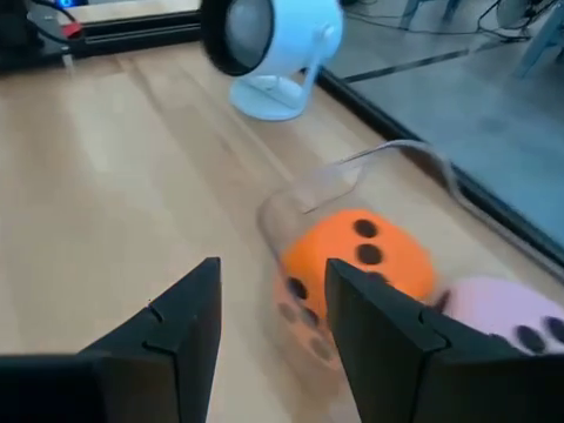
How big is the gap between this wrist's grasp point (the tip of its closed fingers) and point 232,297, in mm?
206

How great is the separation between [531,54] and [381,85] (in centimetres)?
122.4

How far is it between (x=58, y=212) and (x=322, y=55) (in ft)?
1.081

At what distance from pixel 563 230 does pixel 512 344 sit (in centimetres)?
188.7

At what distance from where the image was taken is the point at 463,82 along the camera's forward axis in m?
2.615

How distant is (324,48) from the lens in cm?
43.8

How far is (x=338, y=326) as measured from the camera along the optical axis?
98 millimetres

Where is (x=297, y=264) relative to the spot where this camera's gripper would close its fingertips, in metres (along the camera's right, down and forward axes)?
(0.010, 0.016, 0.138)

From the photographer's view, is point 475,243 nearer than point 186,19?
Yes

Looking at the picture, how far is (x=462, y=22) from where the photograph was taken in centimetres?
340.1

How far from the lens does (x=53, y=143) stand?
39.0cm

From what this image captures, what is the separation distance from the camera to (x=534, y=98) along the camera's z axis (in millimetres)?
2598

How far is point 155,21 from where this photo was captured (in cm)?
59.3

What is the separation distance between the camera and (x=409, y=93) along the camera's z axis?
2.413 m

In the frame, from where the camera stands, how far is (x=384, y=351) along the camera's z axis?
0.250 feet

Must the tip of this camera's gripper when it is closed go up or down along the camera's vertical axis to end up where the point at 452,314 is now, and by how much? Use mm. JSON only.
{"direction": "down", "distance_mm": 44}

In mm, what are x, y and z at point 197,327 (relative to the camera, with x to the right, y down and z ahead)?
(-15, 21, 68)

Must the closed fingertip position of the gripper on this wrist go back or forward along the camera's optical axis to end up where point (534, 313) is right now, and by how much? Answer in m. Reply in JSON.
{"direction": "forward", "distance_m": 0.130}

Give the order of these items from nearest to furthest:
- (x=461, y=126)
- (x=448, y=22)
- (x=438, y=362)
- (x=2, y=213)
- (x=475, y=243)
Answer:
(x=438, y=362), (x=2, y=213), (x=475, y=243), (x=461, y=126), (x=448, y=22)

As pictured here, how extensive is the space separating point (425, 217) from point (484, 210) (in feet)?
0.206

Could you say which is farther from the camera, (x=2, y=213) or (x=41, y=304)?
(x=2, y=213)

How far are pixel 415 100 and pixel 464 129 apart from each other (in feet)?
1.103

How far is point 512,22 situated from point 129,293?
3.894m

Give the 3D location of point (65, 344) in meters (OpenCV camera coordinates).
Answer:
(-0.153, 0.094, 0.254)

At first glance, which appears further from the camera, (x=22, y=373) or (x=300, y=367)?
(x=300, y=367)

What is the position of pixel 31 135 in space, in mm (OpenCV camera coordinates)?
(-276, -84, 393)

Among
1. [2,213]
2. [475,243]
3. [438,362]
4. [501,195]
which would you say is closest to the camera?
[438,362]
